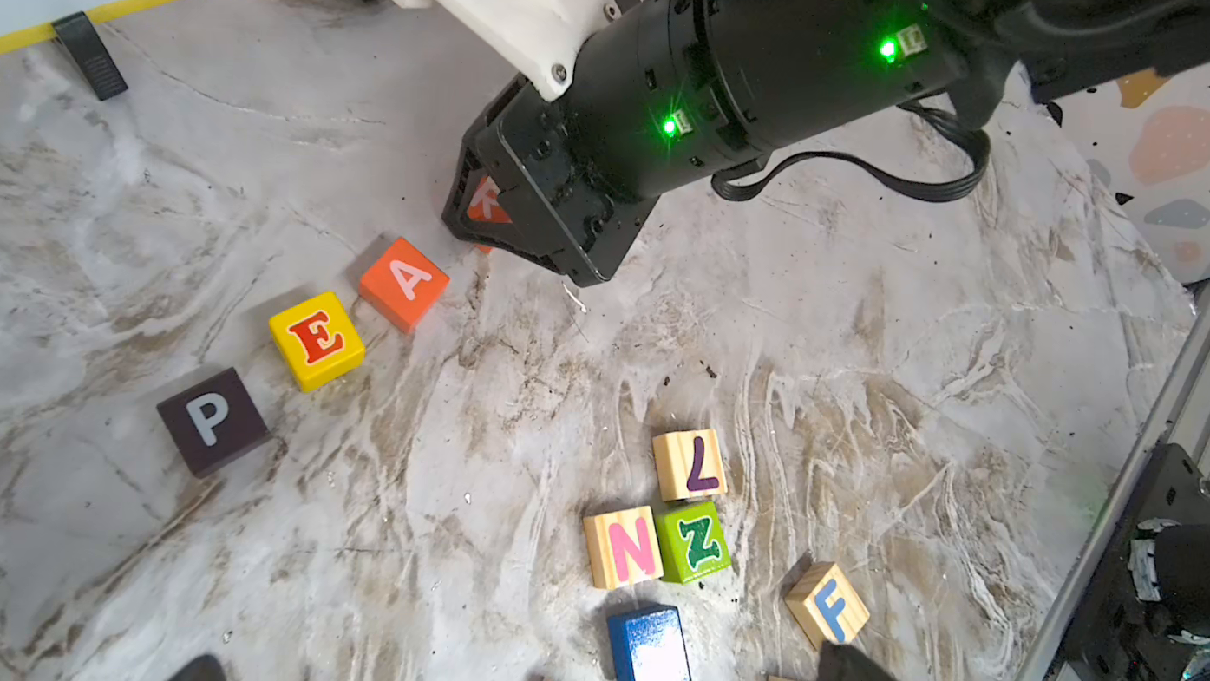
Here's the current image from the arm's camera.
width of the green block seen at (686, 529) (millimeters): 33
